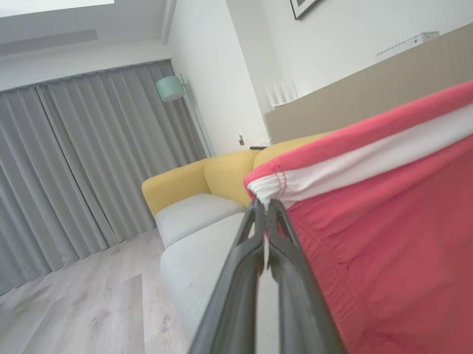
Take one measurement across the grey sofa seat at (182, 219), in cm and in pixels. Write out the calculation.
True size ~ 55.1 cm
Edges: (159, 231), (225, 199)
Size in pixels = sqrt((225 - 159)**2 + (231 - 199)**2) = 73 px
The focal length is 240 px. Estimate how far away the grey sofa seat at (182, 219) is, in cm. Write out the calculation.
Depth = focal length * true size / size in pixels = 240 * 55.1 / 73 = 181.2 cm
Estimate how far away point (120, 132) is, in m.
2.96
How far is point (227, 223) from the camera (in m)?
1.31
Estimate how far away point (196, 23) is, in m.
2.09
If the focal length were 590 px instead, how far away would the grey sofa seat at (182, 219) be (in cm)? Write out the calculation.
Depth = focal length * true size / size in pixels = 590 * 55.1 / 73 = 445.3 cm
